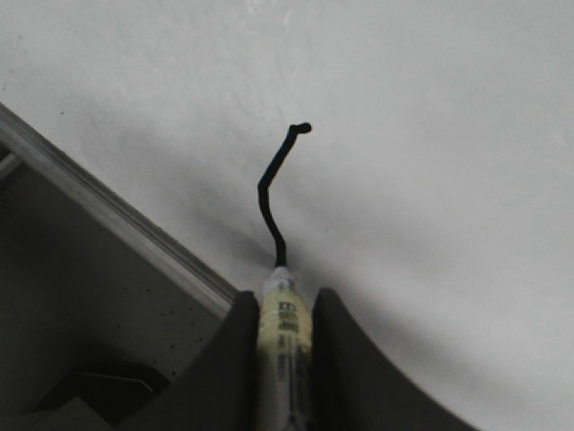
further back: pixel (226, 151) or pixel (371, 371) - Pixel (226, 151).
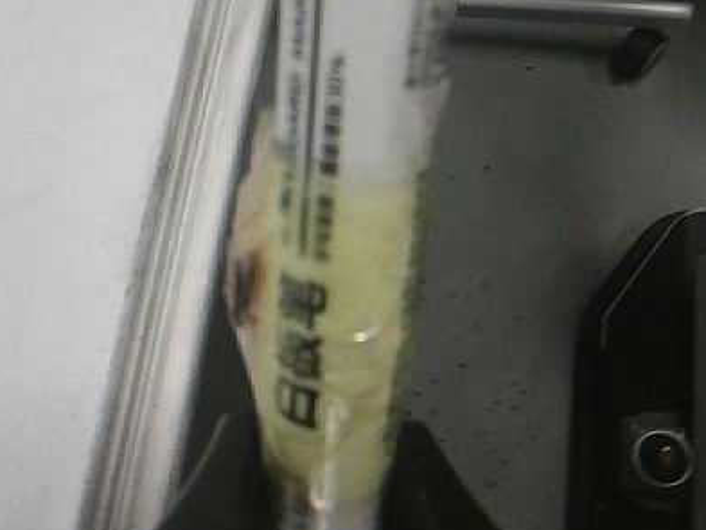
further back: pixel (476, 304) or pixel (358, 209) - Pixel (476, 304).
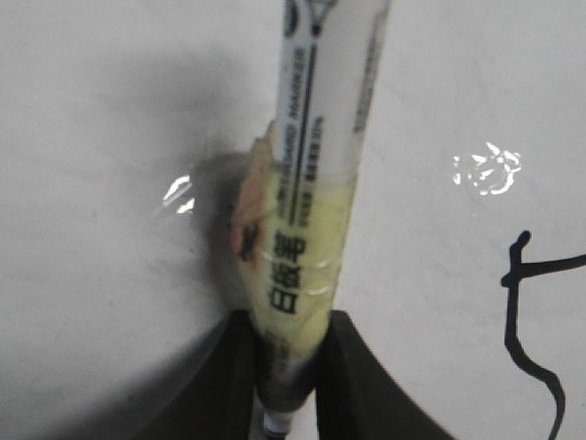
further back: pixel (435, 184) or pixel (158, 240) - Pixel (435, 184).
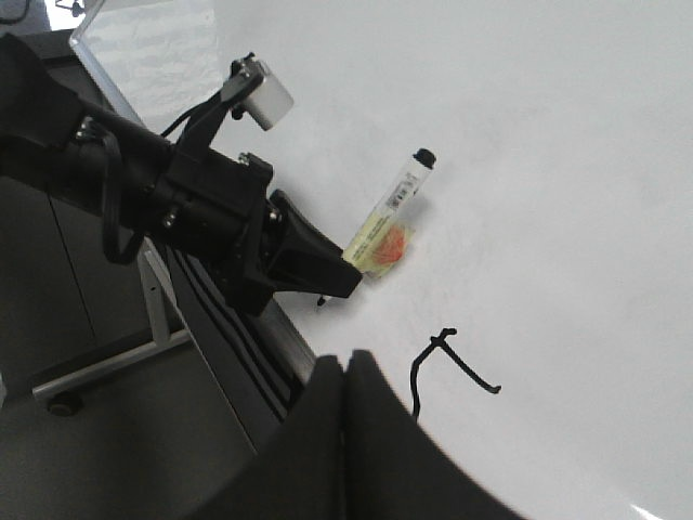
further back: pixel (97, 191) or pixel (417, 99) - Pixel (417, 99).
